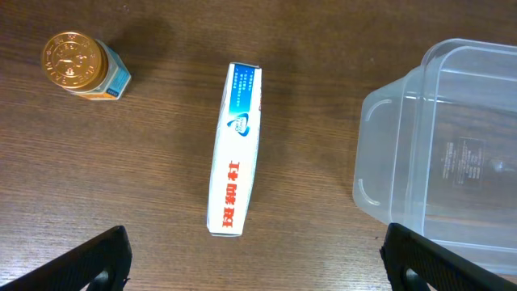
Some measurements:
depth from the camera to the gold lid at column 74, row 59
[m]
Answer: Approx. 0.173 metres
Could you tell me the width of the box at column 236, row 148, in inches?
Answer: Approx. 1.2 inches
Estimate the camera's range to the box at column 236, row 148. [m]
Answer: Approx. 0.187 metres
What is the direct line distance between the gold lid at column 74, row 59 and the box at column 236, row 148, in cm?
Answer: Approx. 12.3 centimetres
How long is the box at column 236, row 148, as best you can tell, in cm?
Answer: Approx. 12.1 centimetres
